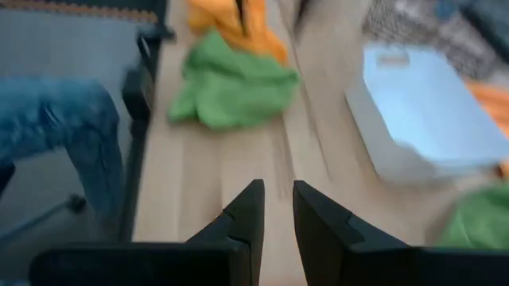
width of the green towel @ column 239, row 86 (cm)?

It's about 15.0 centimeters across.

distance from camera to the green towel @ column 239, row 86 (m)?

0.331 meters.

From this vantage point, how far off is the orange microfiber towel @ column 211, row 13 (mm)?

429 millimeters from the camera.

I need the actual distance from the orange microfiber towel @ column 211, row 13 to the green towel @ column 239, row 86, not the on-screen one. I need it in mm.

My estimate is 183 millimeters.

